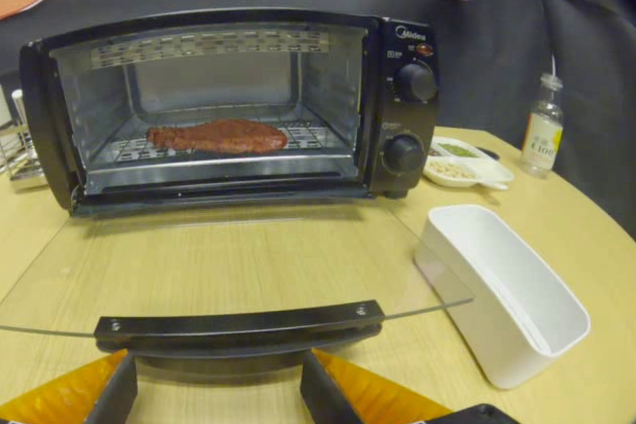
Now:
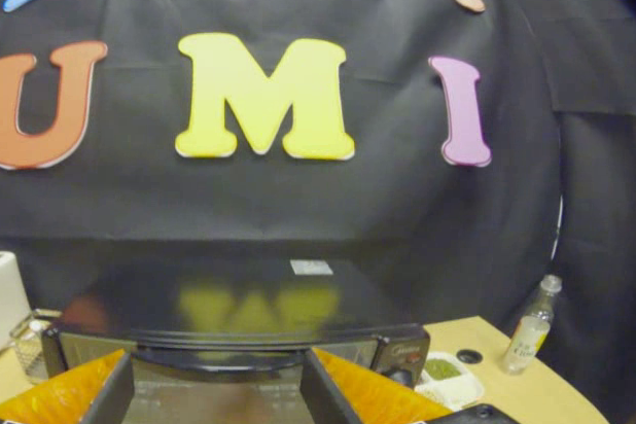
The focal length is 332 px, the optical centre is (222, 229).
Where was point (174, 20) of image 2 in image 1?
out of view
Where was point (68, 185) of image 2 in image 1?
[50, 19]
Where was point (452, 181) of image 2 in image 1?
[436, 5]
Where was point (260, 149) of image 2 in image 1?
out of view
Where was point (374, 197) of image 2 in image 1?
[357, 7]
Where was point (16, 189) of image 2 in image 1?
out of view
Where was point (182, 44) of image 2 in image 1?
out of view
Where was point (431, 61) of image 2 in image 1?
out of view
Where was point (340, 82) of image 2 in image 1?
out of view
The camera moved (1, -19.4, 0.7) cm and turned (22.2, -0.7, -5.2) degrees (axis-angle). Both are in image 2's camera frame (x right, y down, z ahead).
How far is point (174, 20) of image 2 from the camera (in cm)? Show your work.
Same point in image 1: out of view, so can't triangulate
Depth ≈ 54.6 cm
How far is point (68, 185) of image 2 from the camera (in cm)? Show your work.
Same point in image 1: (50, 19)
Lens distortion: too large to triangulate
Depth ≈ 59.2 cm
